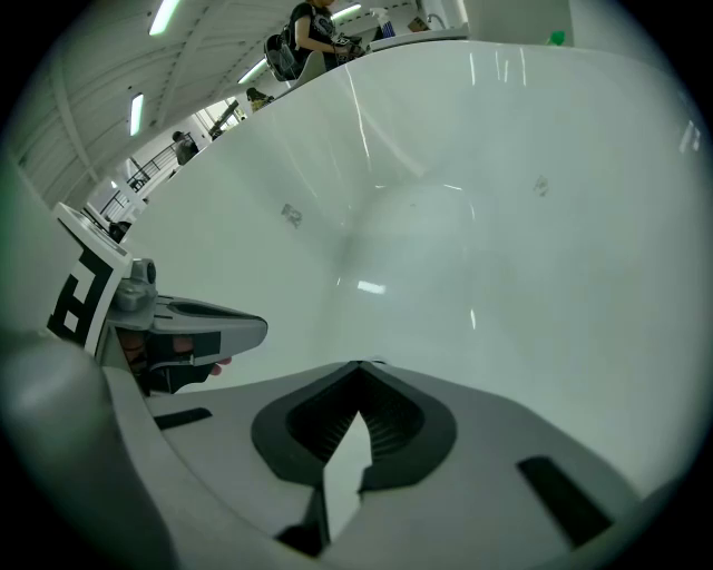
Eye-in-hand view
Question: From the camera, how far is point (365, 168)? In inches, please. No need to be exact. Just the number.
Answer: 23

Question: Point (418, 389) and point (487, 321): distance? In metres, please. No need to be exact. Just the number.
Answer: 0.32

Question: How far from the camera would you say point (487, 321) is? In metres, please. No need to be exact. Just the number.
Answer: 0.29

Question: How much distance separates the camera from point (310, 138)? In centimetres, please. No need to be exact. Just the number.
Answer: 41

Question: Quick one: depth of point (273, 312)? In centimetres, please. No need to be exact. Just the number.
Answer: 34

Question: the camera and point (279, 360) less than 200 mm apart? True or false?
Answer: False

